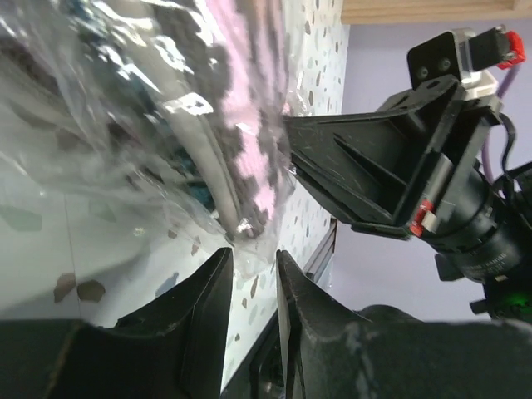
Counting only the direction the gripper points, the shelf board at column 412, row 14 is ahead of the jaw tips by 375 mm.
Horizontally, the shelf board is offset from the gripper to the right.
